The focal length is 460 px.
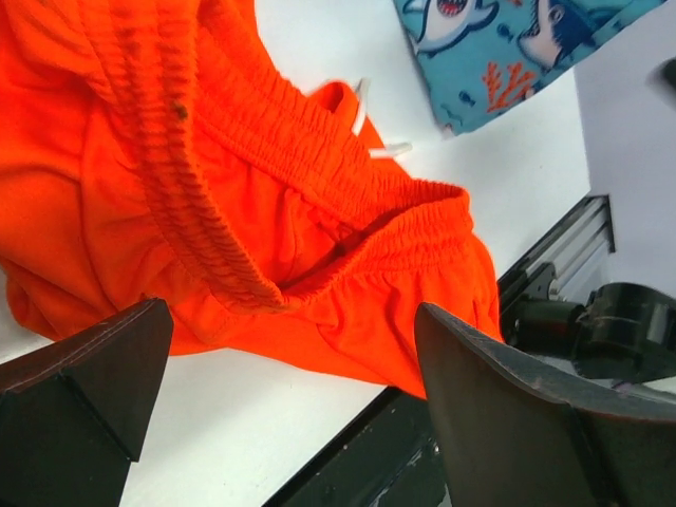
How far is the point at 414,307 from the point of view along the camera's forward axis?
1.097 feet

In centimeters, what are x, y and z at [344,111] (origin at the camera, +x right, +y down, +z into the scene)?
(0.4, -9.4, 30.6)

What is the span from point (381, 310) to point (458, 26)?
0.229 metres

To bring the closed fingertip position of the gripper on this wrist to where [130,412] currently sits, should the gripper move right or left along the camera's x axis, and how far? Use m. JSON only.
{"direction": "left", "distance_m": 0.038}

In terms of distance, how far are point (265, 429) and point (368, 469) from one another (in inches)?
4.48

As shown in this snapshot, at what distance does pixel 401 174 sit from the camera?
1.171 feet

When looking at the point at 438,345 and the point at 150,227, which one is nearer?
the point at 438,345

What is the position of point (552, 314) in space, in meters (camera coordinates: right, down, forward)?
(0.219, 0.062, 0.483)

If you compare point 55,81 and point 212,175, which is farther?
point 212,175

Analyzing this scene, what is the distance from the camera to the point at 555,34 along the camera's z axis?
32.8cm

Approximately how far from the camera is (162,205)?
0.189m

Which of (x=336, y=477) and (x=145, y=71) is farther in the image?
(x=336, y=477)

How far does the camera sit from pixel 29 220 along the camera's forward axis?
17.3 centimetres

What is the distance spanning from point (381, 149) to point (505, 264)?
24.7cm

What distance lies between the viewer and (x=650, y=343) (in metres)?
0.406

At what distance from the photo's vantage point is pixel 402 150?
382mm

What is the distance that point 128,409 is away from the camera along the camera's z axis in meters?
0.112

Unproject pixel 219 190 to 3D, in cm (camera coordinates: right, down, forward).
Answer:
(-6.5, -3.4, 24.4)

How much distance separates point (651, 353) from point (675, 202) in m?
0.352

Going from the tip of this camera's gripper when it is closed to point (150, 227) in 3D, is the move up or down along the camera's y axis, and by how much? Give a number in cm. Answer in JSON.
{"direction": "up", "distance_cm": 3.0}

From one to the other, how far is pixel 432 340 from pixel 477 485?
4.2cm

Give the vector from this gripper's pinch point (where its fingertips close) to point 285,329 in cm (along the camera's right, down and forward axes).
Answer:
(-1.8, 3.0, 14.0)

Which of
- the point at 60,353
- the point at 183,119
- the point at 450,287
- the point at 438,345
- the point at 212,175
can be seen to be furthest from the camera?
the point at 450,287

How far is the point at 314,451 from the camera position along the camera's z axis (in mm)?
331

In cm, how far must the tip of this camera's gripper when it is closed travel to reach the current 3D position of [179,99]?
8.1

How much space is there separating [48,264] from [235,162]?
10.7 cm

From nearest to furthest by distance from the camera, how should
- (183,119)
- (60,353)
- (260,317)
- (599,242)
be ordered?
(60,353) → (183,119) → (260,317) → (599,242)
